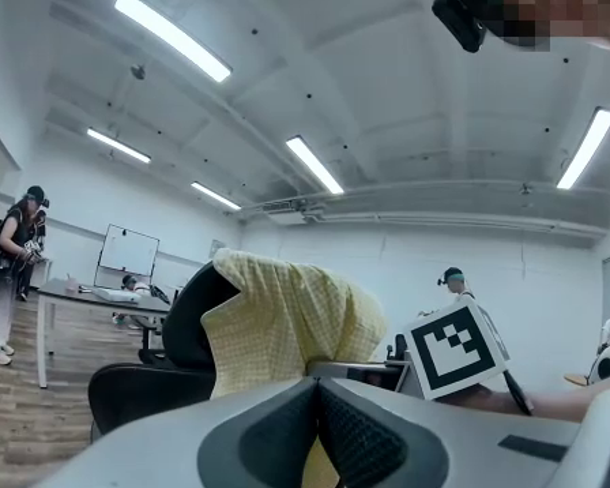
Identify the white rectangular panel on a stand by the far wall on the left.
It is a whiteboard.
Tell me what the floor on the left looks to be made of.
Wood or wood-look planks
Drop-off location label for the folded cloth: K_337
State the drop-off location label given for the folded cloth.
The drop-off location label for the folded cloth is K_337.
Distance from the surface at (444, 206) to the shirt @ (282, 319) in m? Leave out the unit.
4.45
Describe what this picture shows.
A gripper points towards a black chair with a yellow checked cloth draped over it, in a white room with strip lights, tables, a whiteboard and several people wearing head-mounted gear.
